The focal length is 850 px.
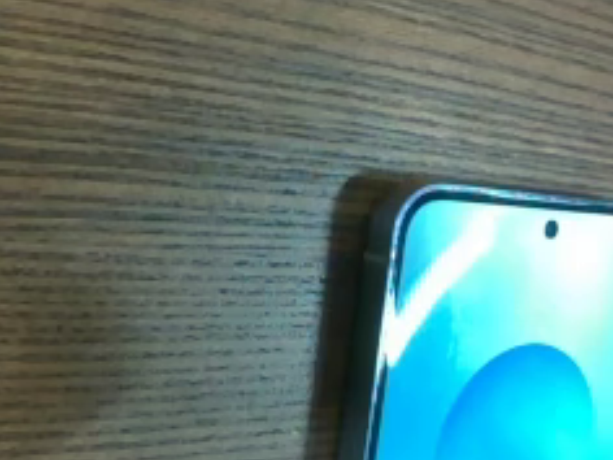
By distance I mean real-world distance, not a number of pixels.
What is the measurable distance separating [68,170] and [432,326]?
6.6cm

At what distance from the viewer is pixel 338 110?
0.135 meters

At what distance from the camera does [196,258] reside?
4.85 inches

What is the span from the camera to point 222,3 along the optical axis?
0.396 ft

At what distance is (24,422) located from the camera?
0.362ft

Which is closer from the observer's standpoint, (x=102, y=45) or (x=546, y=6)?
(x=102, y=45)

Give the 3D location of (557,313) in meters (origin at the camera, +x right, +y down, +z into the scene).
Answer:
(0.044, 0.015, 0.160)

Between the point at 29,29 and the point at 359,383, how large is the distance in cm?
7.6

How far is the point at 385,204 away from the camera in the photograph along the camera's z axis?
13.9cm

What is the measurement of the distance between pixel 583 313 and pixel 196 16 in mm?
92

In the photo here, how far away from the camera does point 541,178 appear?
0.166 meters

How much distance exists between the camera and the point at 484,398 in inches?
6.02

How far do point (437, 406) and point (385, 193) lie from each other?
3.7 cm

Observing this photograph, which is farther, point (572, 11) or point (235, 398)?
point (572, 11)

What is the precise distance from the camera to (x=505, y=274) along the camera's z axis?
5.97 inches

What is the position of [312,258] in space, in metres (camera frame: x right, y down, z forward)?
(0.001, 0.005, 0.136)

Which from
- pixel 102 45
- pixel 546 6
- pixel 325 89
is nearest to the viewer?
pixel 102 45

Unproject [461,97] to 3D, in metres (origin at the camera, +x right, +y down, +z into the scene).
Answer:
(0.026, -0.023, 0.151)

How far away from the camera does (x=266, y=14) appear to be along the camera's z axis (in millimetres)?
126

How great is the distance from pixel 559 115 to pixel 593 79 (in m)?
0.011

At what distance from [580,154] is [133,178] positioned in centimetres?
9.5

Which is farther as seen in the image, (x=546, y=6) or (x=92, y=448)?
(x=546, y=6)

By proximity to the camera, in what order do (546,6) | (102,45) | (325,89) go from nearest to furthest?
1. (102,45)
2. (325,89)
3. (546,6)
